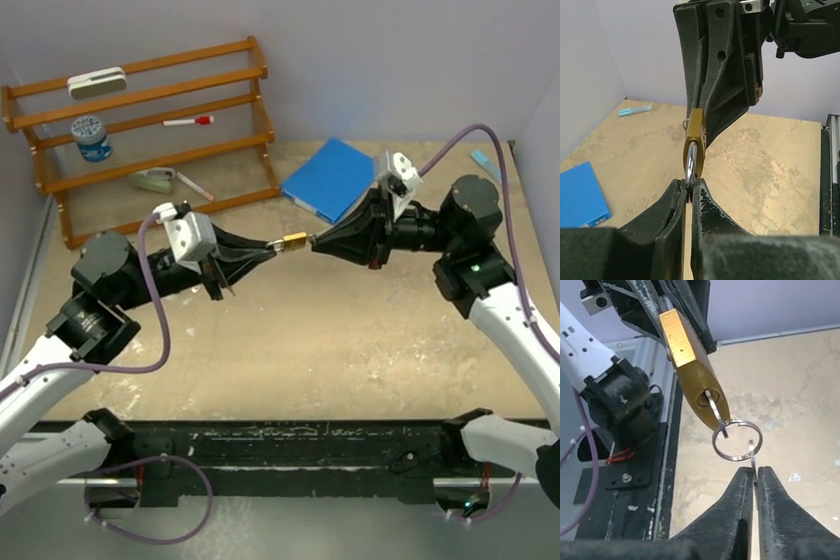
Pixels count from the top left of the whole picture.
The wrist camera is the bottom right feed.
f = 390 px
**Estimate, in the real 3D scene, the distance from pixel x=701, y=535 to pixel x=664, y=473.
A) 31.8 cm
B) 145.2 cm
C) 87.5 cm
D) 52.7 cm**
D

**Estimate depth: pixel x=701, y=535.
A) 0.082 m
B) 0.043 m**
A

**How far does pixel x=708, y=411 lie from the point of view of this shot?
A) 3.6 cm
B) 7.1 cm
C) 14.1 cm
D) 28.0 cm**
C

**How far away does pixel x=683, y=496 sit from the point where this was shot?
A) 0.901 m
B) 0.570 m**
B

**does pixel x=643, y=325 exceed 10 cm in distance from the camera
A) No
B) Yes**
B

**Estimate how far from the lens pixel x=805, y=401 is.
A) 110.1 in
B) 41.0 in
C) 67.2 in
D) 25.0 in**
D

